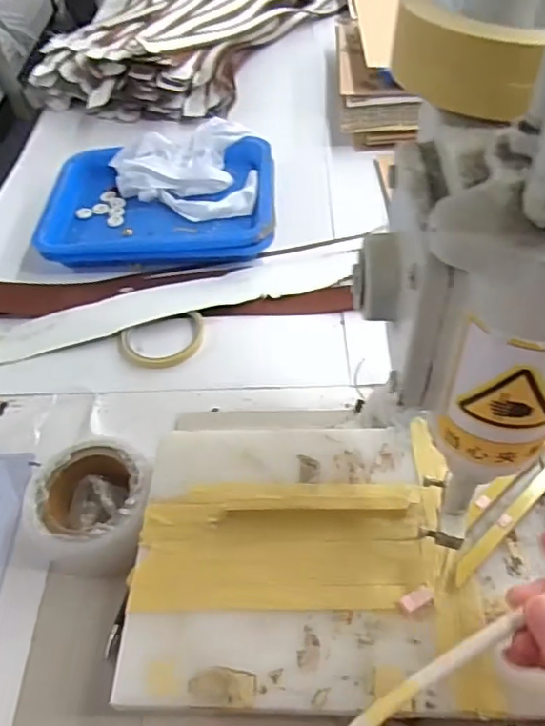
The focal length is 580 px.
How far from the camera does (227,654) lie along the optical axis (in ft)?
1.197

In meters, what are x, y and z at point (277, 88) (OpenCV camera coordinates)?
(0.009, -0.450, 0.947)

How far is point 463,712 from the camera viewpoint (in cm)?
33.9

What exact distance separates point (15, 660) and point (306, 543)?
9.13 inches

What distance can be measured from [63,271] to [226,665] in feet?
1.620

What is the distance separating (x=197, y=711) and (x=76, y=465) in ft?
0.707

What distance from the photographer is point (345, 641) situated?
0.366 meters

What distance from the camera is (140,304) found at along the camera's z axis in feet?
2.104

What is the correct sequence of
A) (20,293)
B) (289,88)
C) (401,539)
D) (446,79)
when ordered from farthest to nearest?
(289,88)
(20,293)
(401,539)
(446,79)

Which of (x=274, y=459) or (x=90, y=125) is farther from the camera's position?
(x=90, y=125)

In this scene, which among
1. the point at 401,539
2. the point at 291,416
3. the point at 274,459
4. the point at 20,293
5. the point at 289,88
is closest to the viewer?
the point at 401,539

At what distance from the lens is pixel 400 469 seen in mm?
441

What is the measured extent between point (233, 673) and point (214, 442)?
0.553ft

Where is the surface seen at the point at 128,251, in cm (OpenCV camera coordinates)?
(-17.3, -13.4, 69.6)

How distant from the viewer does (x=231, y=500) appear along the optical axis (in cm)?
43.0

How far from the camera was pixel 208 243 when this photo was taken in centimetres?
67.3

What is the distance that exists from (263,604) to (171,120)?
744 mm

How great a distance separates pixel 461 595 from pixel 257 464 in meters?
0.171

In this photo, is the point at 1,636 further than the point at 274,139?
No

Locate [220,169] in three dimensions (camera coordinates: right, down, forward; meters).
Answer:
(-0.067, -0.251, 0.752)

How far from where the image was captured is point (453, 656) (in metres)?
0.302

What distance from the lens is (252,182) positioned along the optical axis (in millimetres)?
731
